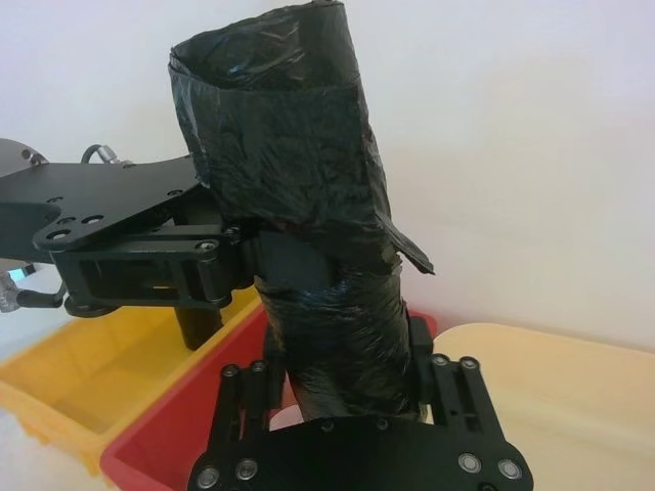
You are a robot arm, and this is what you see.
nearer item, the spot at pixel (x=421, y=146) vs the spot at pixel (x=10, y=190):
The spot at pixel (x=10, y=190).
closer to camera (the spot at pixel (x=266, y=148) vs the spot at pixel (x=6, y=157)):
The spot at pixel (x=266, y=148).
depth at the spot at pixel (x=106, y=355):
45.8 cm.
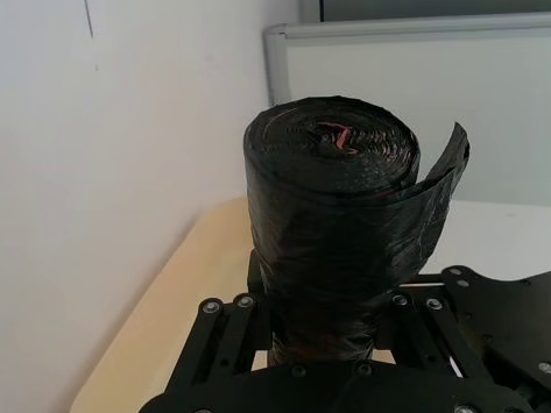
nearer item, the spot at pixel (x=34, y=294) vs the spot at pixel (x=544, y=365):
The spot at pixel (x=544, y=365).
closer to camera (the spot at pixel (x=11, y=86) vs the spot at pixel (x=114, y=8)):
The spot at pixel (x=11, y=86).
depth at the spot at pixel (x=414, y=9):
98.7 cm.
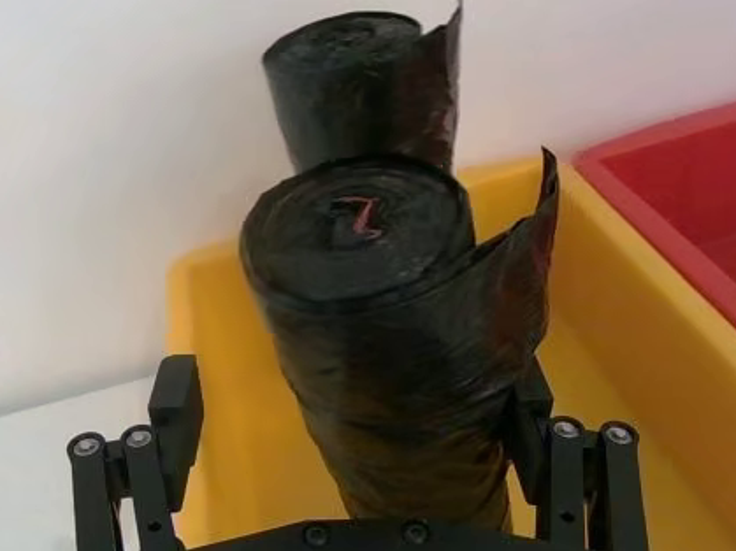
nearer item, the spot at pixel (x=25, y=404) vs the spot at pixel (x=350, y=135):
The spot at pixel (x=350, y=135).
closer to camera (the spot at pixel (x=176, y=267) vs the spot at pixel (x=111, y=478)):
The spot at pixel (x=111, y=478).
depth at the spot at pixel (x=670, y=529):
24.4 cm.
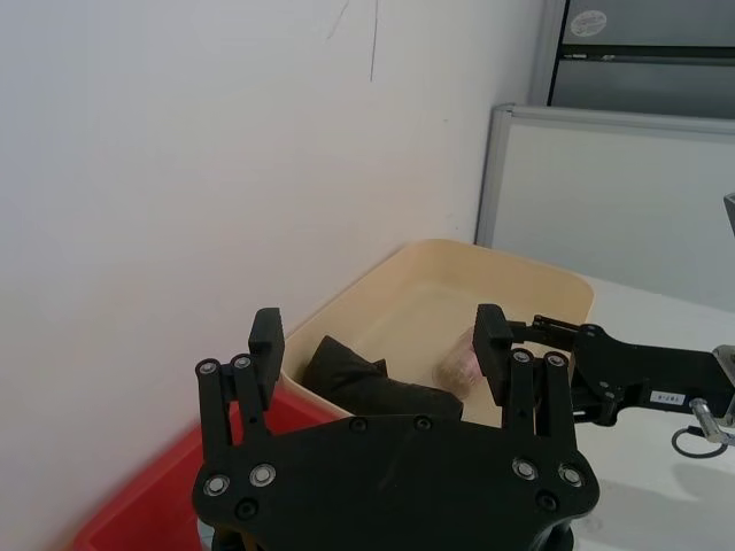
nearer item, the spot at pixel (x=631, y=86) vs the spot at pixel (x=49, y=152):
The spot at pixel (x=49, y=152).
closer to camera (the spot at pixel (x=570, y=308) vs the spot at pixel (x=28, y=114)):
The spot at pixel (x=28, y=114).
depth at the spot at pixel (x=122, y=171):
26.4 cm.
